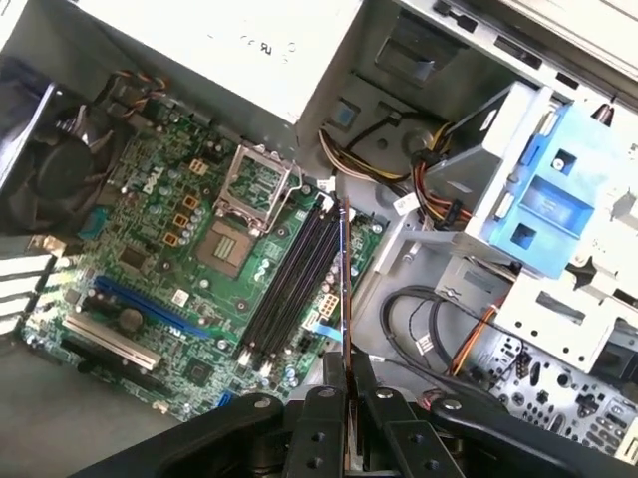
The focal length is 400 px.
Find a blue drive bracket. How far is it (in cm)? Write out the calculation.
Location: (563, 168)
Edges: (517, 260), (593, 120)
Apparent span = sqrt((593 - 517)^2 + (260 - 120)^2) = 159 px
Physical span: about 8.1 cm
Distance from the camera = focal length * physical span / apparent span = 400 * 8.1 / 159 = 20.4 cm
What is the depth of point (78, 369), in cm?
34.2
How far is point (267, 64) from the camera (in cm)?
20.5
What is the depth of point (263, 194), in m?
0.348
